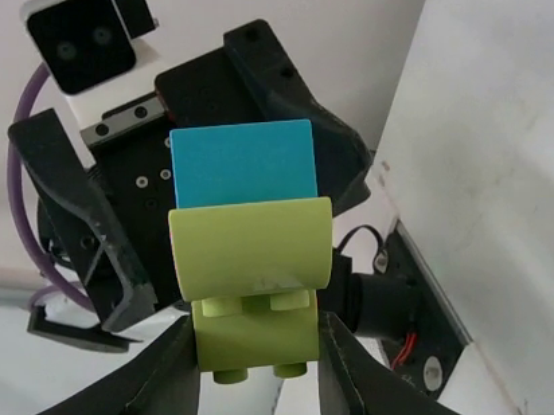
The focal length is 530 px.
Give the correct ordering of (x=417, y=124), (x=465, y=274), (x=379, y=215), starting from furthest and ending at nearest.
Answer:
(x=379, y=215) → (x=417, y=124) → (x=465, y=274)

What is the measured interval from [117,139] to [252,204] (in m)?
0.159

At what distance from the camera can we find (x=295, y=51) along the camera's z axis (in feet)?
2.288

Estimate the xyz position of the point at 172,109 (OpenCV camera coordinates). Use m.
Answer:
(-0.048, -0.045, 0.250)

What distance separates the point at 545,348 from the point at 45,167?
30.4 centimetres

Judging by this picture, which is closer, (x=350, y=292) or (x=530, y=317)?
(x=530, y=317)

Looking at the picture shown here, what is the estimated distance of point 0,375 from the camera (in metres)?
0.956

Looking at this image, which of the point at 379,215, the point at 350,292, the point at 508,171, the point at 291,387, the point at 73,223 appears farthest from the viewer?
the point at 291,387

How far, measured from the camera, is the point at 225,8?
662mm

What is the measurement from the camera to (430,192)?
52.1 centimetres

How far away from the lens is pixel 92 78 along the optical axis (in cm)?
27.1

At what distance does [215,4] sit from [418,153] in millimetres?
305

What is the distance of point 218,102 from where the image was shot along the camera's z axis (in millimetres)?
248

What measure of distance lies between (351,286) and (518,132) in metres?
0.189

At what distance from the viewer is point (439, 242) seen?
0.486 meters

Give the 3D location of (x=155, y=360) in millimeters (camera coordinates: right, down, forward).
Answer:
(-24, 31, 104)

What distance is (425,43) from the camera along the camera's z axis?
1.939 ft

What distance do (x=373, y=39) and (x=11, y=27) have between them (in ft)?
1.433

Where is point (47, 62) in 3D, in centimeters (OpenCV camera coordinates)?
(-11.1, -7.0, 26.2)

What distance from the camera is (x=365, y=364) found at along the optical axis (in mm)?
99

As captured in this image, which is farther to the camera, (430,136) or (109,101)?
(430,136)

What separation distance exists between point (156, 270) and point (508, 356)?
26.2 cm

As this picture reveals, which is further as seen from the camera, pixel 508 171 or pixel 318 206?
pixel 508 171
